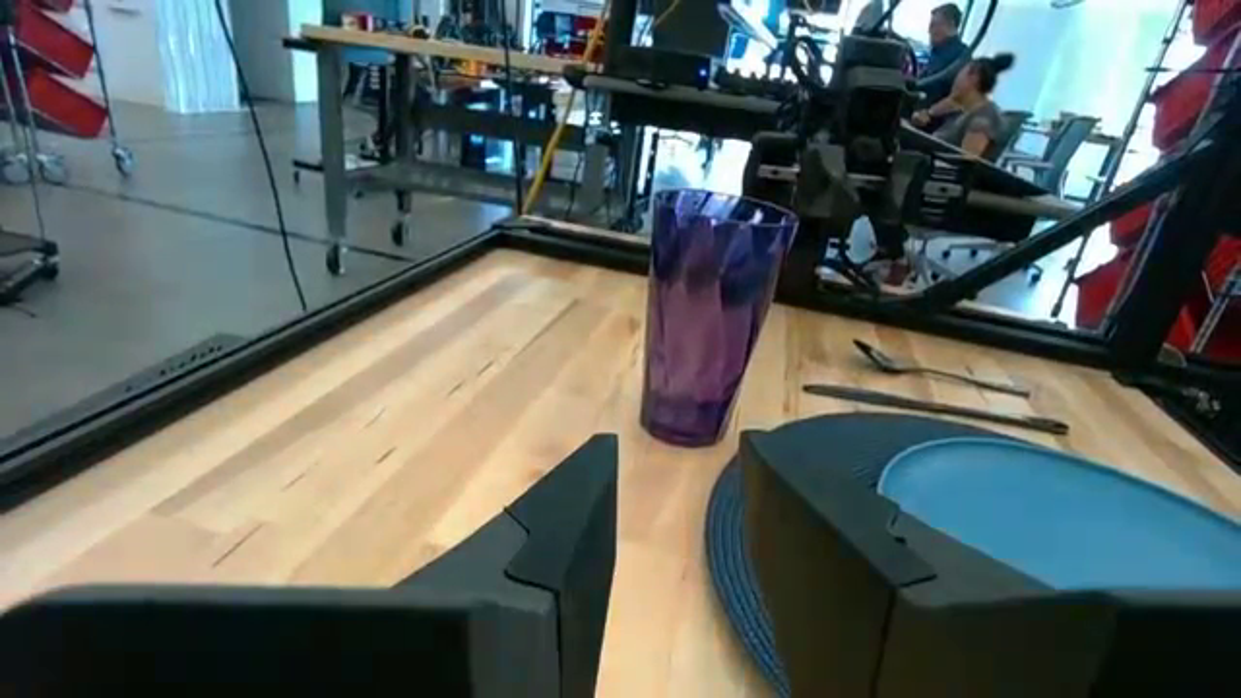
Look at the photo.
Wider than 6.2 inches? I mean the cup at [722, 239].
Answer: No.
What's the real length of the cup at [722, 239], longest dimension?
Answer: Around 16.9 centimetres.
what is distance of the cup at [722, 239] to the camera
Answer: Around 36.2 centimetres.
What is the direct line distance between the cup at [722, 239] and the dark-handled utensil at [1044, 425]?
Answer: Around 36.6 centimetres.
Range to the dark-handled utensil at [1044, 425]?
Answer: Around 53.0 centimetres.
